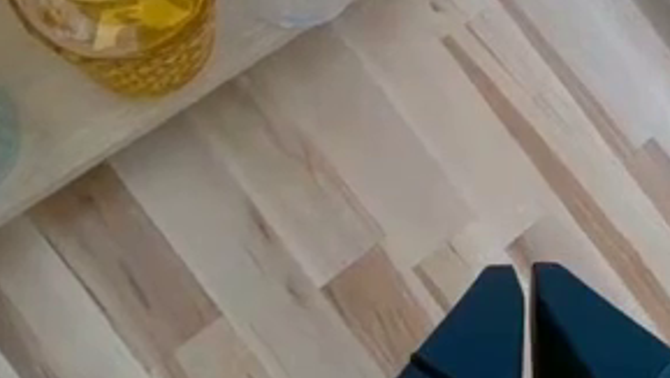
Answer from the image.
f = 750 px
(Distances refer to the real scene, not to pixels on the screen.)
Prompt: Now find how far the spot at (576, 237) is from the spot at (3, 59).
Response: They're about 29.6cm apart.

Prompt: which of the spot at (3, 59) and the spot at (295, 135) does the camera see from farther away
Response: That would be the spot at (295, 135).

Prompt: Please compare the spot at (615, 1) and the spot at (552, 321) and say which is nearer to the camera.
Response: The spot at (552, 321) sits closer.

Prompt: How far away from the viewer does the spot at (28, 8) sit?
Response: The camera is 27.3cm from the spot at (28, 8).

Prompt: Please compute the straight-line distance between the spot at (295, 135) and the spot at (28, 8).
Response: It's about 15.9cm.

Prompt: How far does the camera sit from the spot at (112, 133)?
Response: 35.1cm, roughly.

Prompt: From where this photo was taken, how far away is the spot at (576, 237)?
Response: Roughly 40.9cm from the viewpoint.

